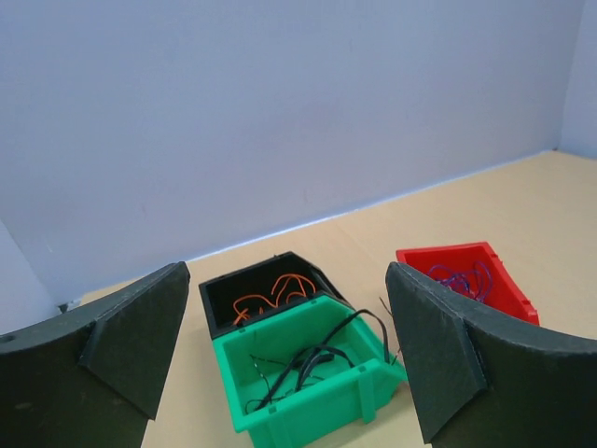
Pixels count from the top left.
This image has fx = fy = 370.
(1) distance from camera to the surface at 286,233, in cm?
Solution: 72.8 cm.
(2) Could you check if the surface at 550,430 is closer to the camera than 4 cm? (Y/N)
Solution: N.
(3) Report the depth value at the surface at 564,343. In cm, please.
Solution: 6.4 cm.
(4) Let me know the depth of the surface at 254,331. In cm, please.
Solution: 39.7 cm.
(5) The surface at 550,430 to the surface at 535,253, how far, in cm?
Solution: 58.5 cm.
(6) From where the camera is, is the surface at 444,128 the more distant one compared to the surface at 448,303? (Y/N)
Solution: Y.
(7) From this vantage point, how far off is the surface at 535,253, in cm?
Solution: 55.0 cm.
